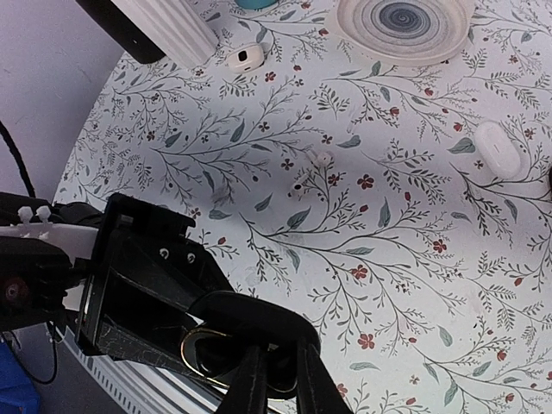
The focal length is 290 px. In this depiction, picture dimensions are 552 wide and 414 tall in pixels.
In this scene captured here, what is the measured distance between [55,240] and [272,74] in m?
0.343

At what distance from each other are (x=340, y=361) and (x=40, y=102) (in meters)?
0.711

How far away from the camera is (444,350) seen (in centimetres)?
24.2

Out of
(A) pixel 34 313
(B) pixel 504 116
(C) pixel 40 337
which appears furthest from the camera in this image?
(C) pixel 40 337

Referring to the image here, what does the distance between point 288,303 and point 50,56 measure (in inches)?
25.87

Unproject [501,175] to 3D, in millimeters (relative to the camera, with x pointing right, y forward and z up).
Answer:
(240, 251, 32)

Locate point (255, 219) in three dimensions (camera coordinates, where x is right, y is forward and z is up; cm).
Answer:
(-2.5, 34.0, -1.6)

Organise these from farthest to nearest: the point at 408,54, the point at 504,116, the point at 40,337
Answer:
the point at 40,337, the point at 408,54, the point at 504,116

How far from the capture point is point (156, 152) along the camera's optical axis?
1.371 feet

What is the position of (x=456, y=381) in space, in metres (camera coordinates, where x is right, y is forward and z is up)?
(0.187, 0.229, -0.183)

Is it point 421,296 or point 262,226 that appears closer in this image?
point 421,296

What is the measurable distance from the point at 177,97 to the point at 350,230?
33.5 cm

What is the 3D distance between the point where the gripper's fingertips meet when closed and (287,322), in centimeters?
1.3

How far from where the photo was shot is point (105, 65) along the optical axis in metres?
0.565

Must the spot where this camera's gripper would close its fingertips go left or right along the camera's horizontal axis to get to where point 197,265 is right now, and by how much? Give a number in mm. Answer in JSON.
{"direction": "left", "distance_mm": 48}

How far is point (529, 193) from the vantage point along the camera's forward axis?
0.795ft

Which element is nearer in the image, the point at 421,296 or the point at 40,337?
the point at 421,296

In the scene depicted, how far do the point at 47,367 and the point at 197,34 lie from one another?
27.67 inches

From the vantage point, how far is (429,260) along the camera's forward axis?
26.9 centimetres

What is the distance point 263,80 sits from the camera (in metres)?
0.382

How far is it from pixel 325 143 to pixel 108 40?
0.594 meters

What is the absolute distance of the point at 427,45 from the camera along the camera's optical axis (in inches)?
12.01

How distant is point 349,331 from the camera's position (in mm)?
279

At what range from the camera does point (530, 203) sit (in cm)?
24.0

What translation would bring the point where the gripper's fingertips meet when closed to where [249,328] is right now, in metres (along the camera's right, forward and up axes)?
(-0.011, 0.008, 0.007)

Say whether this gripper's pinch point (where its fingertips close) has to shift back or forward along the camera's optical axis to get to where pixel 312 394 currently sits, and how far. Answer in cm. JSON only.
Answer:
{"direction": "back", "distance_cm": 3.1}

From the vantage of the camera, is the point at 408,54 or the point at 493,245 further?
the point at 408,54
